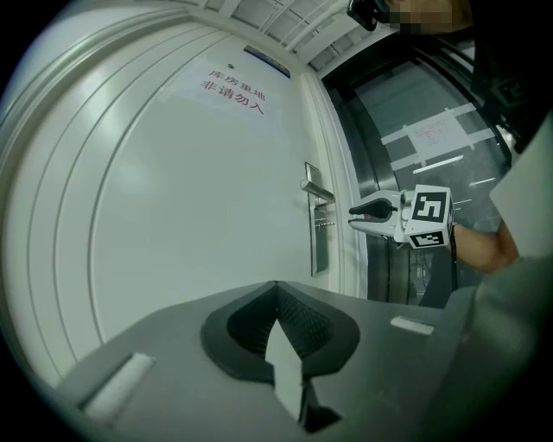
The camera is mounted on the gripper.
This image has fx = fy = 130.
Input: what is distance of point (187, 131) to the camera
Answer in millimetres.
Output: 189 millimetres
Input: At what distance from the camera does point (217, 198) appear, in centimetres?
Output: 21.3 centimetres
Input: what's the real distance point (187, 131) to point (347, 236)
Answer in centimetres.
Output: 49.5 centimetres
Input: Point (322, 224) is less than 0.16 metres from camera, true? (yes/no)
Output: No
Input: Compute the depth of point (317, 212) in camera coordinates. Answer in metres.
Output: 0.357 metres
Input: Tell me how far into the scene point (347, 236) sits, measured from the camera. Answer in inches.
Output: 15.2 inches
